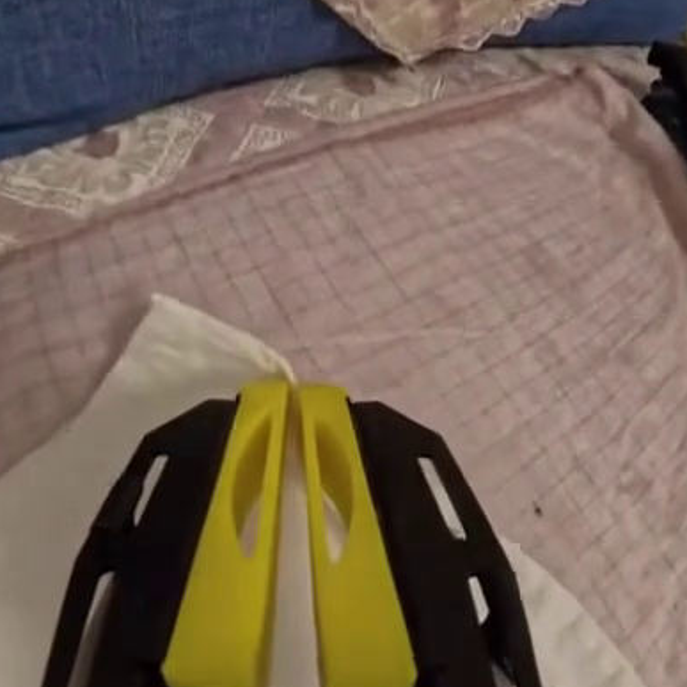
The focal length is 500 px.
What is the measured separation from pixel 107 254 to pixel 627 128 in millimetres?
466

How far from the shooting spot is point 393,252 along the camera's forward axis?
31.8 cm

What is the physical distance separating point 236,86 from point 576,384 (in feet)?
1.117

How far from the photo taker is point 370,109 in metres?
0.387

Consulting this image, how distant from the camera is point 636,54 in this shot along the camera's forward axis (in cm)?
49.3

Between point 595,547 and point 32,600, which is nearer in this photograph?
point 32,600

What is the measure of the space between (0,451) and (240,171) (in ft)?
0.767

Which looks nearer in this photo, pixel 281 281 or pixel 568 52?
pixel 281 281

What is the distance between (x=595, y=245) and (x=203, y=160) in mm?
303

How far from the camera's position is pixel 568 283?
0.341m

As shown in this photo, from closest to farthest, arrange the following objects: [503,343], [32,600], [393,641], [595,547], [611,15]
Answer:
[393,641] → [32,600] → [595,547] → [503,343] → [611,15]

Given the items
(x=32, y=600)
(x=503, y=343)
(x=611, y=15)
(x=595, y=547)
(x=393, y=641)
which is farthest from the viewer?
(x=611, y=15)

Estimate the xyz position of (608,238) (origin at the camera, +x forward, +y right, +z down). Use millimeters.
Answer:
(375, 216, -87)

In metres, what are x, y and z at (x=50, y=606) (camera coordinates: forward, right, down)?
(0.182, -0.133, 0.119)

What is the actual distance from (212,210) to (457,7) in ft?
0.867

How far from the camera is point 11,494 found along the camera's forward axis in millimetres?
202

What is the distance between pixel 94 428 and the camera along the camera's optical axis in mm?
226

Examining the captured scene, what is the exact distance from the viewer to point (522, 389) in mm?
291

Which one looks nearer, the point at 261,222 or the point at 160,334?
the point at 160,334

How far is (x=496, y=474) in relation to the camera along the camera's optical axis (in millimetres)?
262

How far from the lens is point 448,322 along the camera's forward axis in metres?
0.302

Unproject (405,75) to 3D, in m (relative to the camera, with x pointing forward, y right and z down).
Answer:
(0.421, 0.060, -0.245)

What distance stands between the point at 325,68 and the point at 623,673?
0.501 meters
